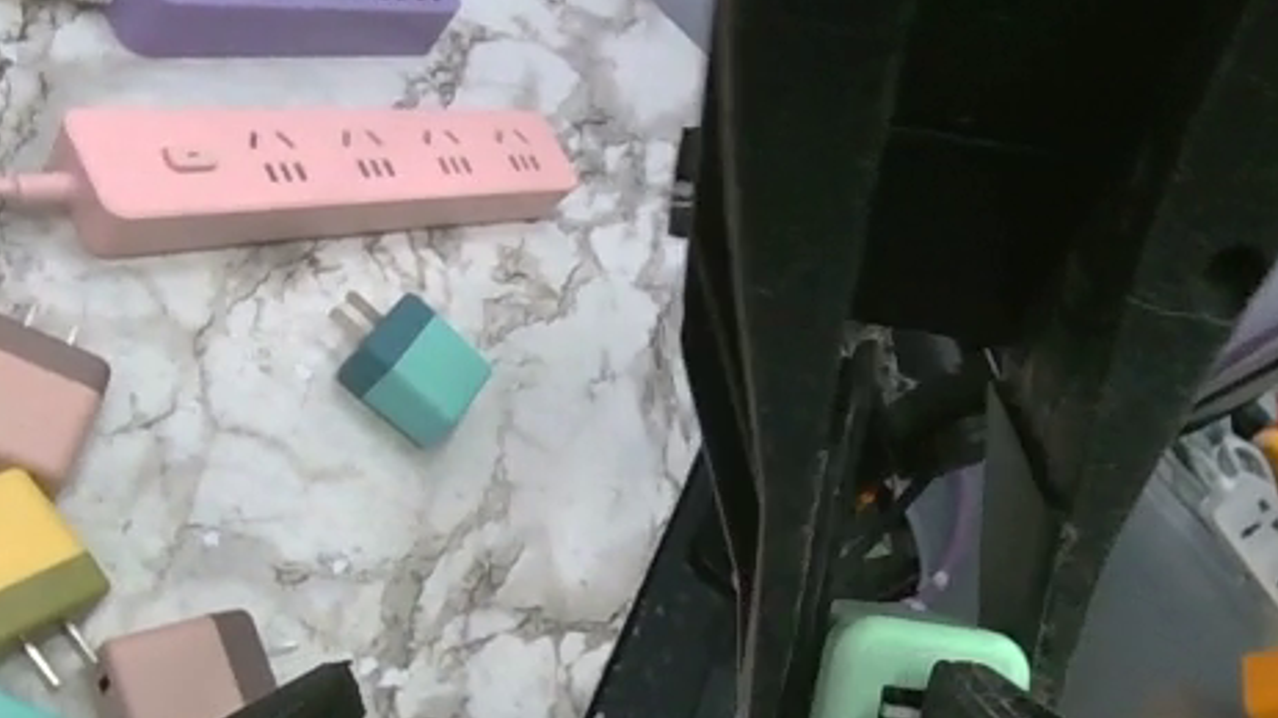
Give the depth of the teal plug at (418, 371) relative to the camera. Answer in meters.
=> Approx. 0.453 meters
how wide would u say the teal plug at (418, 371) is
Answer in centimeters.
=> Approx. 4.4 centimeters
